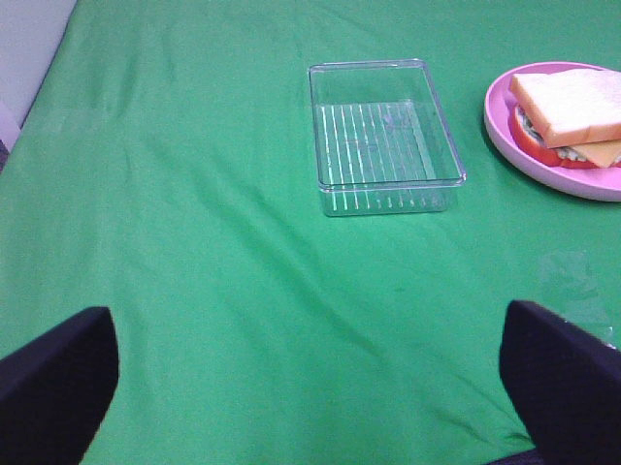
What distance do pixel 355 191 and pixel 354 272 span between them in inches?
2.86

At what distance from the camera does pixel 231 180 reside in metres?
0.492

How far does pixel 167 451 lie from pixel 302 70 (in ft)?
1.504

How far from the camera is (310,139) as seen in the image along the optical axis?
533mm

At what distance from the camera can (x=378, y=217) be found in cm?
46.1

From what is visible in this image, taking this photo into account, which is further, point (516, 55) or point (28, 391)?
point (516, 55)

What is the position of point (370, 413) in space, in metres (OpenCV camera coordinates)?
(0.044, 0.145, 0.346)

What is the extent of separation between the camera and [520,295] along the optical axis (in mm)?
406

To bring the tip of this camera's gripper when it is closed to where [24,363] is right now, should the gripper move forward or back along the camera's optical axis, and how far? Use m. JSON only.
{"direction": "back", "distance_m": 0.033}

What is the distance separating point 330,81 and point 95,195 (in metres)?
0.282

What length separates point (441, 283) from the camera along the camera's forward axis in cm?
41.4

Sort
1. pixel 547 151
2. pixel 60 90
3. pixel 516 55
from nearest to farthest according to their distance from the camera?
1. pixel 547 151
2. pixel 60 90
3. pixel 516 55

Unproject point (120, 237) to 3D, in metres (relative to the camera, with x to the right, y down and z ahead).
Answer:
(-0.174, 0.025, 0.447)

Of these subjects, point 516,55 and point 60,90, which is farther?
point 516,55

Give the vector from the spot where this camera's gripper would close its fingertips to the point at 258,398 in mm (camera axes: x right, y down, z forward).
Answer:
(-37, 106, 232)

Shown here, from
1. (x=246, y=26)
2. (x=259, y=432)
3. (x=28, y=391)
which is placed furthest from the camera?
(x=246, y=26)

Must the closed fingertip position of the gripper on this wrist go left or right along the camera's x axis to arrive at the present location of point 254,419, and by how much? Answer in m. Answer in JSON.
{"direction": "left", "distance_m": 0.038}

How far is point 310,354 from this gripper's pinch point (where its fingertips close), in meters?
0.266

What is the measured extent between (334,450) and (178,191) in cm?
28.3

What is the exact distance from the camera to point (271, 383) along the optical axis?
36.0cm

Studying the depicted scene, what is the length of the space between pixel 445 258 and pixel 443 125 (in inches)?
5.32

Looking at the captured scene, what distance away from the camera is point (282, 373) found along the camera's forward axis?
1.197 ft

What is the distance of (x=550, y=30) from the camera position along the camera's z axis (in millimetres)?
673

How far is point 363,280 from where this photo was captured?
0.416 m

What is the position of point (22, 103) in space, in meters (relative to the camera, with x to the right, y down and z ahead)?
(-0.335, -0.127, 0.567)

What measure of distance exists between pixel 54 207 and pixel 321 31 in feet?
1.374
